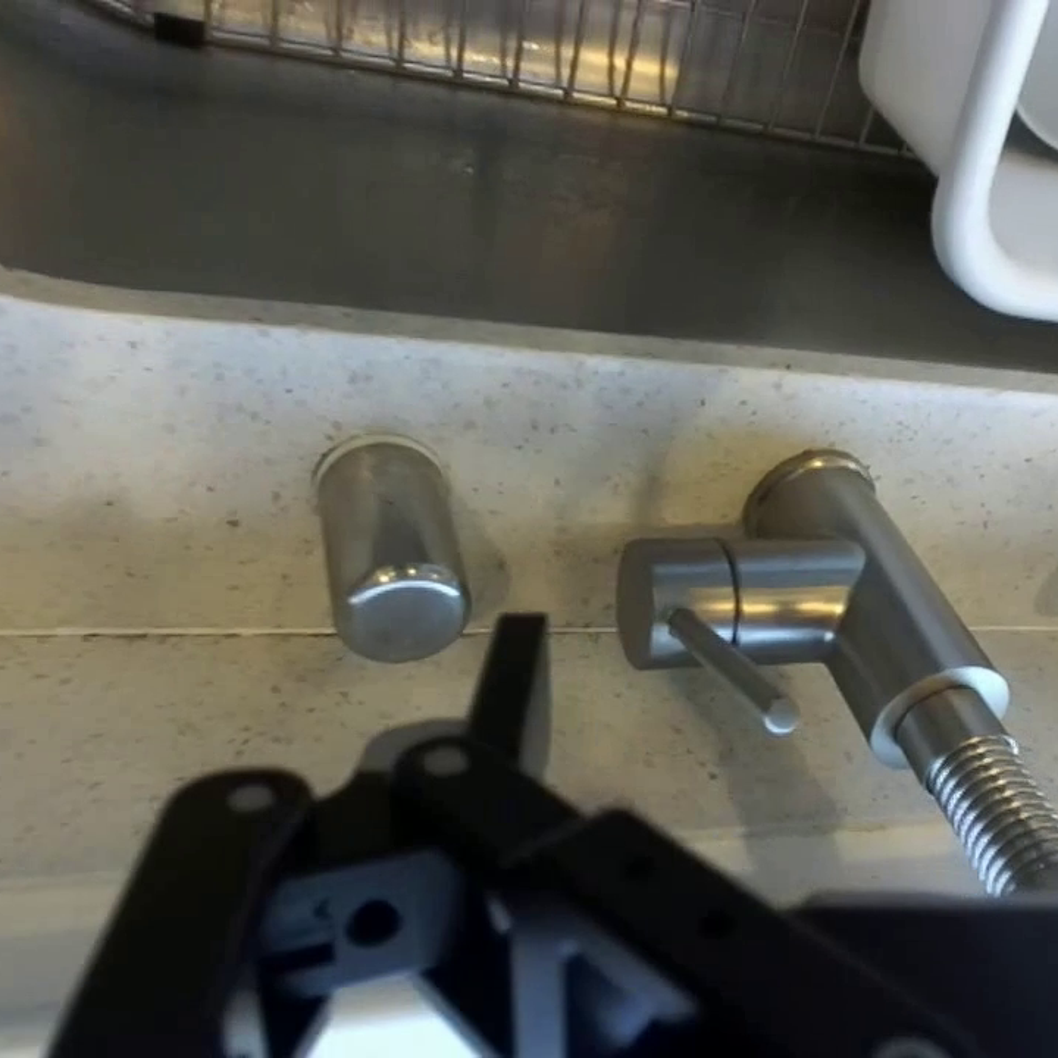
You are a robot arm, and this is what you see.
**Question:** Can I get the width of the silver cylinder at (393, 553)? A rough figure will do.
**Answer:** 4 centimeters

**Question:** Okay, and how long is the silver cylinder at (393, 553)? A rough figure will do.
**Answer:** 8 centimeters

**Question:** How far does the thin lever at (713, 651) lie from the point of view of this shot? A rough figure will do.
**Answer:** 31 centimeters

